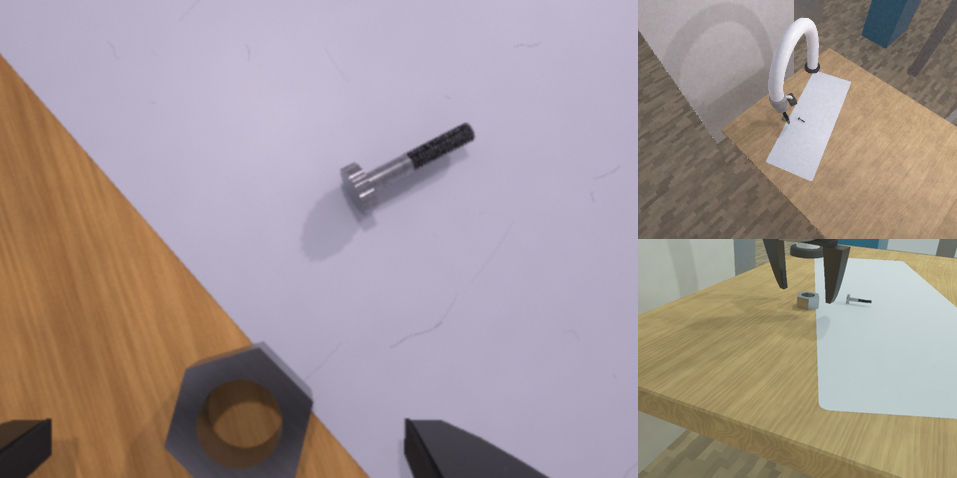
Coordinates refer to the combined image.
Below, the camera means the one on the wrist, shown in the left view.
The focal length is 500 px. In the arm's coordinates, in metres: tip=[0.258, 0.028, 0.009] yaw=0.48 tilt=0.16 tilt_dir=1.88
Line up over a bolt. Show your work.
Bolt: at (371, 181)
Where the gripper would land: (236, 419)
Error right in the picture ≈ 0.036 m
Error up in the picture ≈ 0.065 m
Picture right, in the arm's axes = (cos(yaw), sin(yaw)) = (cos(0.48), sin(0.48)) = (0.887, 0.462)
Picture up, in the arm's axes = (-sin(yaw), cos(yaw)) = (-0.462, 0.887)
Move = error right · picture right + error up · picture up = 0.036 · (0.887, 0.462) + 0.065 · (-0.462, 0.887) = (0.002, 0.074) m
New position = tip + move = (0.258, 0.028) + (0.002, 0.074) = (0.260, 0.102) m
Length of the move = √(0.002² + 0.074²) = 0.074 m
Lined up already (within 0.02 m)? 0.074 ≥ 0.02, so no
